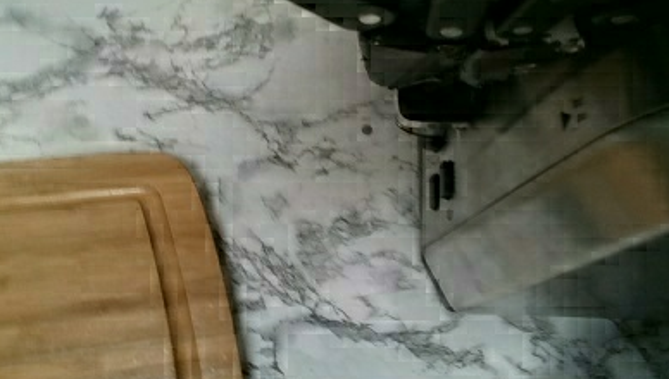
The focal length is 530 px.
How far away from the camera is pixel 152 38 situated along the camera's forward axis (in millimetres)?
283

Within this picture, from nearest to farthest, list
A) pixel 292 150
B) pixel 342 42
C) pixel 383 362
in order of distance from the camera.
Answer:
pixel 383 362
pixel 292 150
pixel 342 42

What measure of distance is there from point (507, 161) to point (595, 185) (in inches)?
1.48

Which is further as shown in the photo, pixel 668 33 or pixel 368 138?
pixel 368 138

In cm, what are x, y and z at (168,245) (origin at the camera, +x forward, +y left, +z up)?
(23.3, 7.3, -2.5)

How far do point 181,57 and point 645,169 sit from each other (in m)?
0.230

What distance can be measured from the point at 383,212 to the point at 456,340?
2.78 inches

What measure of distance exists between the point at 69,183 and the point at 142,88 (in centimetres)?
6.5

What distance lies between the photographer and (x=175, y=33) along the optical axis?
0.285 metres

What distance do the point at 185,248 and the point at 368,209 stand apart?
3.62 inches

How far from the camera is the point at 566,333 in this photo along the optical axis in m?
0.265

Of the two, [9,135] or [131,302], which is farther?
[9,135]

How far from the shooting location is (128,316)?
0.726ft

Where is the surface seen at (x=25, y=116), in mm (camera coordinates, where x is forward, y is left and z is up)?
(261, 152, 36)

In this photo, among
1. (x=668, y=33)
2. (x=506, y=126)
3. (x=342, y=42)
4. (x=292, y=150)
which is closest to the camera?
(x=668, y=33)

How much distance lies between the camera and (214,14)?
29.2cm

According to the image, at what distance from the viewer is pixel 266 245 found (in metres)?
0.258

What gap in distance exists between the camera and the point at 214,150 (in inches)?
10.58

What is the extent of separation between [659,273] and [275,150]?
0.212 metres

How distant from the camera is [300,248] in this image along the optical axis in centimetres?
26.0

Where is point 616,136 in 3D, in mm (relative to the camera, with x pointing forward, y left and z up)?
(123, -65, 12)

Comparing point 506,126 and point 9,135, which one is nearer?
point 506,126

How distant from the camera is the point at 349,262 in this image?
261 mm
